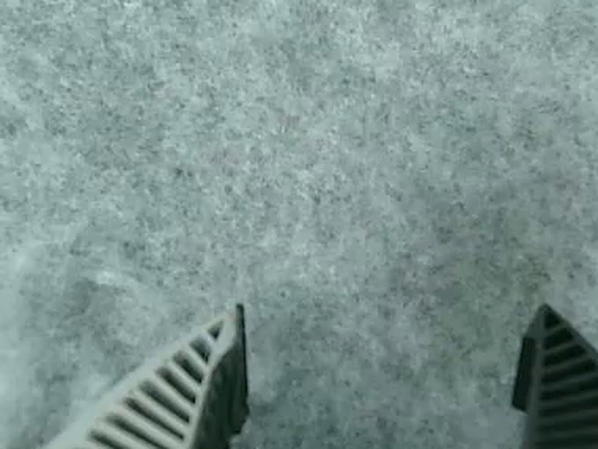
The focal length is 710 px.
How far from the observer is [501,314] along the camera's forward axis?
5.62 inches

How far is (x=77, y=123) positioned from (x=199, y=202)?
2.6cm

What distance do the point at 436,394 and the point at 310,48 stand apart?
74 millimetres

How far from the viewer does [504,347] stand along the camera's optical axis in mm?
142

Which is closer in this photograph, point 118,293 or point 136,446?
point 136,446

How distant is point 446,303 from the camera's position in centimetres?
14.1

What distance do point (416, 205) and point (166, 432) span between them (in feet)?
0.228

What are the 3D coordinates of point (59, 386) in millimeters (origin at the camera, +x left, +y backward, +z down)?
(42, -127, 29)

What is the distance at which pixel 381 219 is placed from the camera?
14.2 centimetres

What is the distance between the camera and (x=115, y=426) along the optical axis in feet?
0.318

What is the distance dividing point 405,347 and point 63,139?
0.248ft

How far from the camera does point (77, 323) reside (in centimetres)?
12.9

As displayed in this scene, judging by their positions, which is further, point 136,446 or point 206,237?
point 206,237

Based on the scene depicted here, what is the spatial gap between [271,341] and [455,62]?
7.0 cm

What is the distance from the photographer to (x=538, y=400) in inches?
3.95

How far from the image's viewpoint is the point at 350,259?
0.457 ft

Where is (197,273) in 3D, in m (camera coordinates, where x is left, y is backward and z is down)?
(0.019, -0.134, 0.009)

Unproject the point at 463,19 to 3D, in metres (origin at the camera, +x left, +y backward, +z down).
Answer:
(-0.035, -0.152, -0.044)

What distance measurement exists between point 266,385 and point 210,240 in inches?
1.15

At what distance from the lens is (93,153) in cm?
13.4
